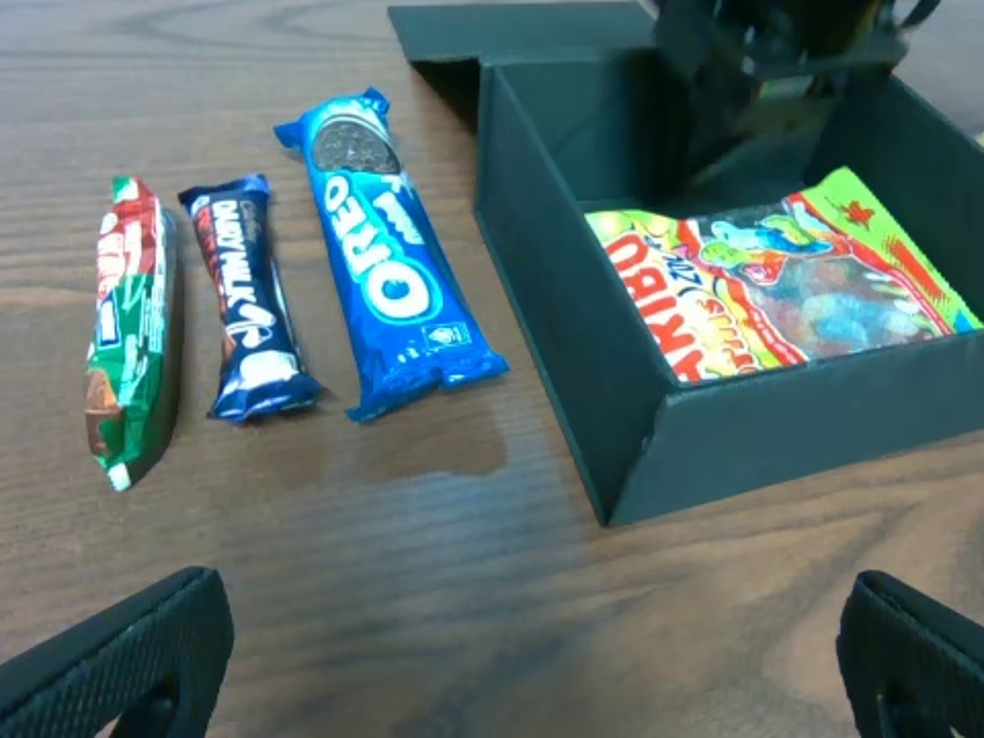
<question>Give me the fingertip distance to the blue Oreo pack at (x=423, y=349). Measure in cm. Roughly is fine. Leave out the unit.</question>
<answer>15</answer>
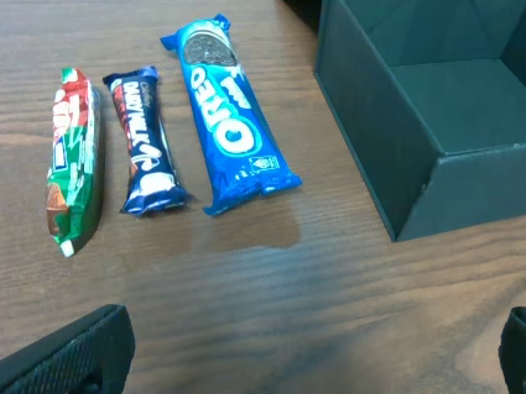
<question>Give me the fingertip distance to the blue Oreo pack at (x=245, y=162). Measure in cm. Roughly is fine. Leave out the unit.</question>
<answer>16</answer>
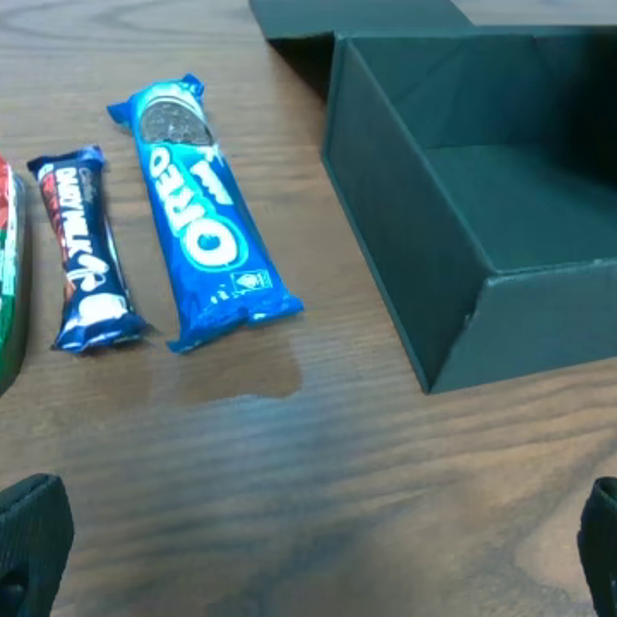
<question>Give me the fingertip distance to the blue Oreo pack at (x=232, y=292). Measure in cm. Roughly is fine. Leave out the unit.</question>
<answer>15</answer>
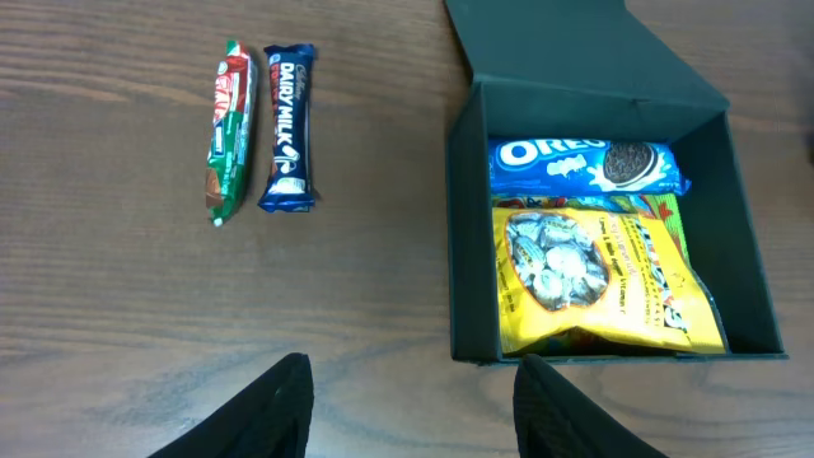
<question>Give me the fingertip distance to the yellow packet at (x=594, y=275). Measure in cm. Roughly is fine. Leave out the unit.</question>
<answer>22</answer>
